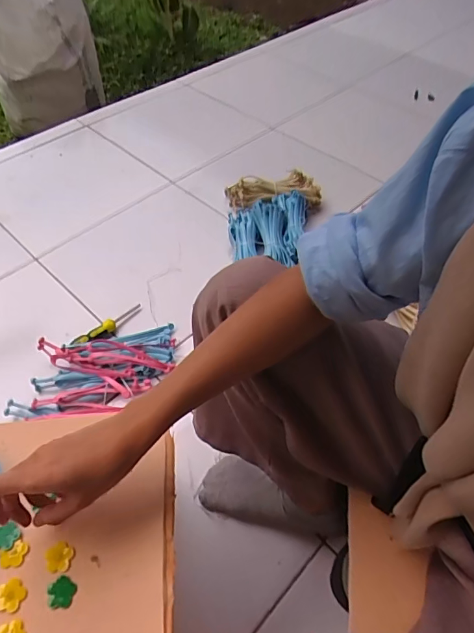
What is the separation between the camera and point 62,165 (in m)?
1.104

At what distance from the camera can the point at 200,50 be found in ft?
7.282

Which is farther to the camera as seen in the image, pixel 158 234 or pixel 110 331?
pixel 158 234

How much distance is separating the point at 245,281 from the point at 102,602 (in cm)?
30.3

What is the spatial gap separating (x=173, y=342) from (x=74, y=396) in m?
0.188

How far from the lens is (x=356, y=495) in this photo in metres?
0.525

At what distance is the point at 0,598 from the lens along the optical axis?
1.183 ft

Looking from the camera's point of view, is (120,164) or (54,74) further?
(54,74)

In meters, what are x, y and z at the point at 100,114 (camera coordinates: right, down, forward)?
(-0.383, -0.570, 1.204)

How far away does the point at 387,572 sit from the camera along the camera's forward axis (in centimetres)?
48.1

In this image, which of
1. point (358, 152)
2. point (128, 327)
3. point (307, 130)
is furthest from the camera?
point (358, 152)

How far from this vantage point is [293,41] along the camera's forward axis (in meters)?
1.679

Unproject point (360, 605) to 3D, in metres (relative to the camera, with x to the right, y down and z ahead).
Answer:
(0.138, 0.322, 0.477)

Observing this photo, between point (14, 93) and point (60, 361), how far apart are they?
1.072 meters

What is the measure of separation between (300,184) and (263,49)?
0.887 m

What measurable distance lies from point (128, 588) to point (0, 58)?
61.15 inches

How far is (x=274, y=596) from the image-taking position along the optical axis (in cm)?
57.2

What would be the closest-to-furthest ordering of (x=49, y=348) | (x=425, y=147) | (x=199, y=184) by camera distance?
(x=425, y=147) < (x=49, y=348) < (x=199, y=184)

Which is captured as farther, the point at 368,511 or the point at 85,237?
the point at 85,237

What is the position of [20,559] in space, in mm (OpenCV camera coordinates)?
(-191, 215, 377)

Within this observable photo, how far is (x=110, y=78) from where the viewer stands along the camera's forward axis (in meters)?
1.760

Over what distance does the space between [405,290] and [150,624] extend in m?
0.334

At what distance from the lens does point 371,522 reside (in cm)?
50.9
